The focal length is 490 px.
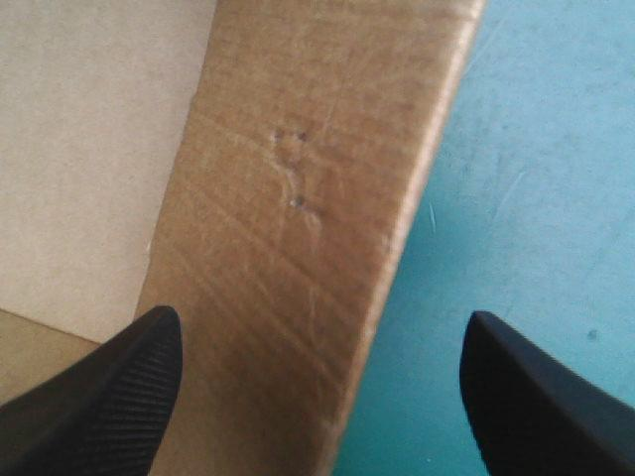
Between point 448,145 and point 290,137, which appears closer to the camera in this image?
point 290,137

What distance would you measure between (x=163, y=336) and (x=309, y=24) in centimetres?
8.1

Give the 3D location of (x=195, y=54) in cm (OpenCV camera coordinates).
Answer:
(-4.9, -6.5, 19.9)

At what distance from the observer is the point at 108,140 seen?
20.8 cm

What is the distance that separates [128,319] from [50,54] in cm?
11.8

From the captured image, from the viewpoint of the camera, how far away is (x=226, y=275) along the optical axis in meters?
0.137

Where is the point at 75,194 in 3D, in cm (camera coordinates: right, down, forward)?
(-10.4, -0.9, 21.3)

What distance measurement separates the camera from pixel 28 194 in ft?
0.709

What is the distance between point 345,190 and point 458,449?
16.0 cm

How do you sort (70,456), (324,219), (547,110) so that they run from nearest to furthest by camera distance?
(70,456) → (324,219) → (547,110)

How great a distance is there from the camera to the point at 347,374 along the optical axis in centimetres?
9.2

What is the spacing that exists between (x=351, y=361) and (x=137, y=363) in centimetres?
4.1

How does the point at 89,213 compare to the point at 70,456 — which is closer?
the point at 70,456

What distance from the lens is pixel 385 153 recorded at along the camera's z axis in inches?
3.62

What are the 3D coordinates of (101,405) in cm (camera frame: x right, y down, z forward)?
(-3.5, 3.1, 8.1)

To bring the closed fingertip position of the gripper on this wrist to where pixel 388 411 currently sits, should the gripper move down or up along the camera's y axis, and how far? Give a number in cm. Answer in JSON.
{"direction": "down", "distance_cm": 5.1}

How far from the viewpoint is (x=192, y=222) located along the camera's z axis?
16.7cm

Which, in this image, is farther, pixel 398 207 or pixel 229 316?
pixel 229 316

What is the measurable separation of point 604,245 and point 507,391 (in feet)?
0.397

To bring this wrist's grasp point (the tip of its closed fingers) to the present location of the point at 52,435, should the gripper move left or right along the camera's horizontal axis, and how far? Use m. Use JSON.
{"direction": "left", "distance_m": 0.037}

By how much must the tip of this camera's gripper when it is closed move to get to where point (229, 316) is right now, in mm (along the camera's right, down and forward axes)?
(-24, -5, 9)

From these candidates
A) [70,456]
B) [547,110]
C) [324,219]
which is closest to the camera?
[70,456]

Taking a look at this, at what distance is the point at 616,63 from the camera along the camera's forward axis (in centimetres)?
18.2

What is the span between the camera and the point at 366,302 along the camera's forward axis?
0.297ft

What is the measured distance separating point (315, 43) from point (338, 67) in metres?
0.014

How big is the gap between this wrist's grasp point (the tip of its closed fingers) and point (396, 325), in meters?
0.090

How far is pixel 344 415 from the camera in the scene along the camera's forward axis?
3.67 inches
